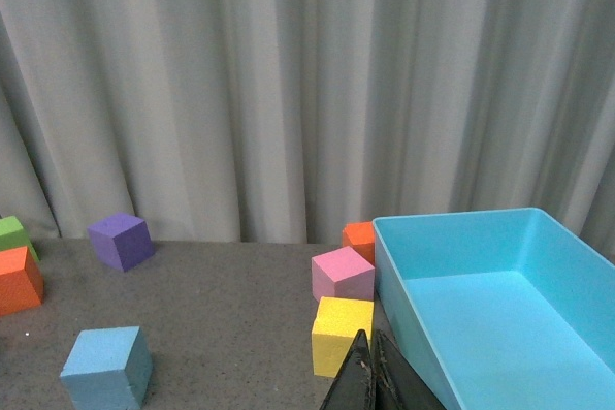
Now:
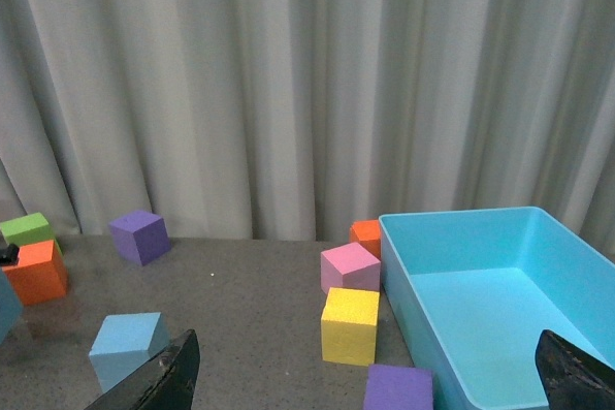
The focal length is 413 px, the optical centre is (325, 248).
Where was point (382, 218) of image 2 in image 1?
[376, 221]
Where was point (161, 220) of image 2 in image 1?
[143, 223]
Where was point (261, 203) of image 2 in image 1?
[249, 205]
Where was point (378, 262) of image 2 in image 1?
[372, 268]
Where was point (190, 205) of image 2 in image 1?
[174, 206]
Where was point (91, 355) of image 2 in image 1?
[62, 376]
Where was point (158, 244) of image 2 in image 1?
[140, 248]
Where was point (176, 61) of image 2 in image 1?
[156, 55]
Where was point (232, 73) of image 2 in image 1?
[216, 68]
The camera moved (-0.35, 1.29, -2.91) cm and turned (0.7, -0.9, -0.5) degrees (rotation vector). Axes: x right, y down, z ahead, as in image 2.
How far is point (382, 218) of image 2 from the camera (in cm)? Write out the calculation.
Match in image 1: (376, 221)
Lens distortion: small
Without the rotation = (376, 221) rotated by (-0.7, 0.9, 0.5) degrees = (383, 226)
Disparity in y = 226 - 218 = 8 px, too small to triangulate
Estimated depth: about 56.0 cm
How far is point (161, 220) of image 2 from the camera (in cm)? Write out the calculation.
Match in image 1: (143, 223)
Lens distortion: small
Without the rotation = (143, 223) rotated by (-0.7, 0.9, 0.5) degrees = (151, 227)
Disparity in x = 151 - 161 = -10 px
Pixels from centre = 151 - 325 = -174 px
Depth = (focal length * move right - pixels from centre * move ahead) / disparity = (413 * (-0.35) - (-174) * (-2.91)) / (-10) = (-144.55 - 506.34) / (-10) = -650.89 / (-10) = 65.1 cm
